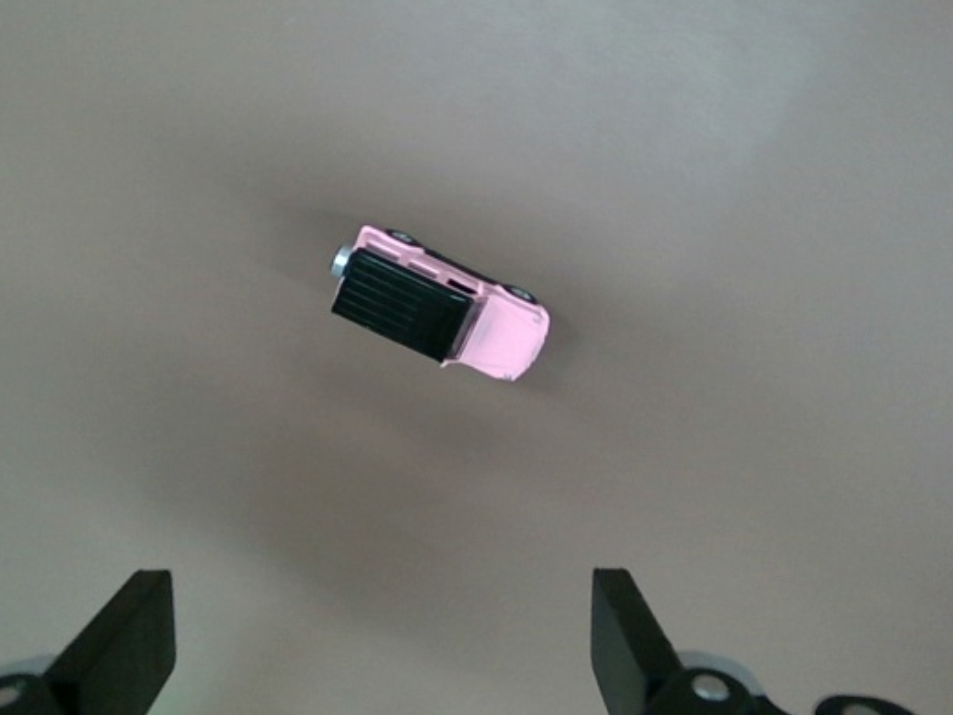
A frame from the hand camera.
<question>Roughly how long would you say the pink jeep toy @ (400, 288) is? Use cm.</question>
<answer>approx. 13.0 cm</answer>
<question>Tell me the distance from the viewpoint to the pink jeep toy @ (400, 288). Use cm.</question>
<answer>approx. 38.8 cm</answer>
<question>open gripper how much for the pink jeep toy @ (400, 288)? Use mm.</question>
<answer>approx. 54 mm</answer>
